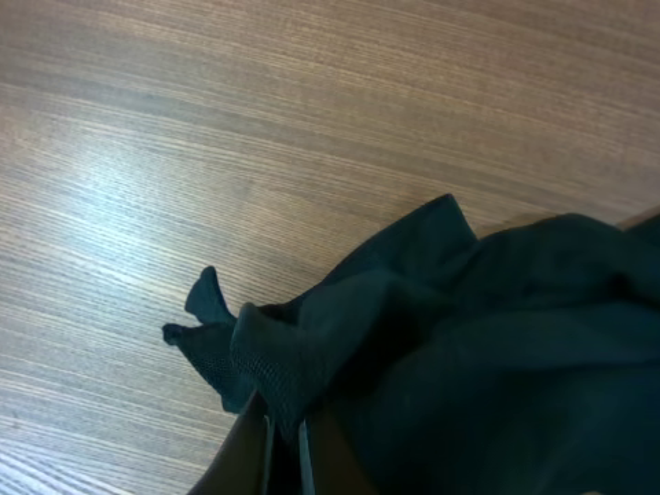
### Tell me how far into the scene the spot at x=293, y=139 sits, measured from the camera. Give it in inches.
12.8 inches.

### Depth estimate for the spot at x=539, y=435, please. Give it in inches.
11.2 inches.

### How far does the camera sit from the spot at x=160, y=28 (inches)?
12.9 inches.

### Distance of the spot at x=575, y=413 from the lens (inches)?
11.3 inches.

